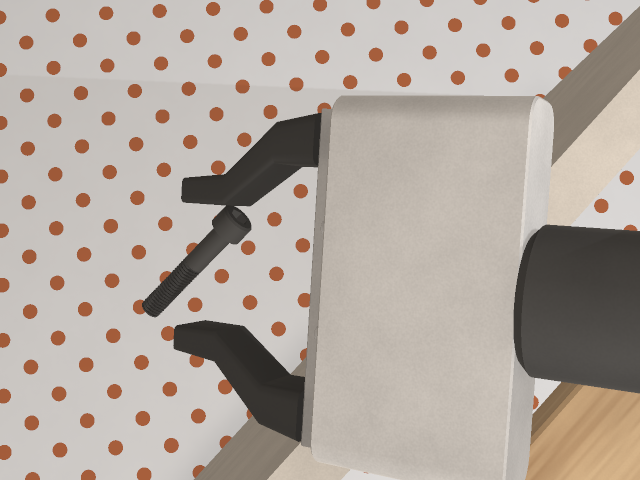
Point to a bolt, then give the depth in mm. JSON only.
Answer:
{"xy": [221, 234], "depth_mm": 301}

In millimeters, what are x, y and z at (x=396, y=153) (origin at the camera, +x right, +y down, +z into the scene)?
(23, -26, 260)

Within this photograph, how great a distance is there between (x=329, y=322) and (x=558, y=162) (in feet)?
0.381

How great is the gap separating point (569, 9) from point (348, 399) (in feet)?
3.360

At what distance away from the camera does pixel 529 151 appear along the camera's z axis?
0.243 meters

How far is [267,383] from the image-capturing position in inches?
11.42

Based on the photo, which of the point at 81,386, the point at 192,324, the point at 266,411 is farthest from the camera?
the point at 81,386

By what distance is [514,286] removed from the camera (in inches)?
9.64

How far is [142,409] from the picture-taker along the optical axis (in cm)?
112.7

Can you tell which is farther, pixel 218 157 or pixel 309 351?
pixel 218 157

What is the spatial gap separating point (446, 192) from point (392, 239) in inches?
0.87

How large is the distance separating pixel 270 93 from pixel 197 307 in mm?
302

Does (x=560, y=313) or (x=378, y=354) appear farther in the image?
(x=378, y=354)

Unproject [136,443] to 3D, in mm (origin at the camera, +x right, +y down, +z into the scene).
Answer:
(-239, 265, 1123)

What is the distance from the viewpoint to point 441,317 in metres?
0.255

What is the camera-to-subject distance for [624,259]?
0.230 meters

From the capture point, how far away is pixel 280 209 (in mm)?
1147

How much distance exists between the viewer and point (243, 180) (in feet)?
0.951
